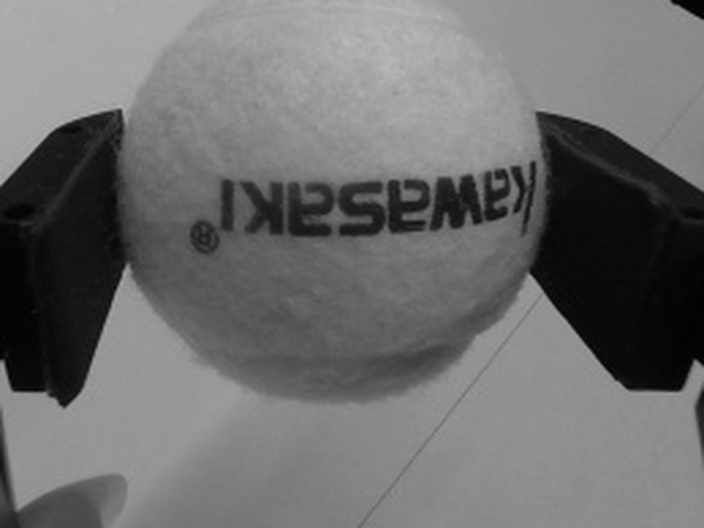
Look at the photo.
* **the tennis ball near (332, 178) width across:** 0.053 m.
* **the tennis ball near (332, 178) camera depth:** 0.062 m.
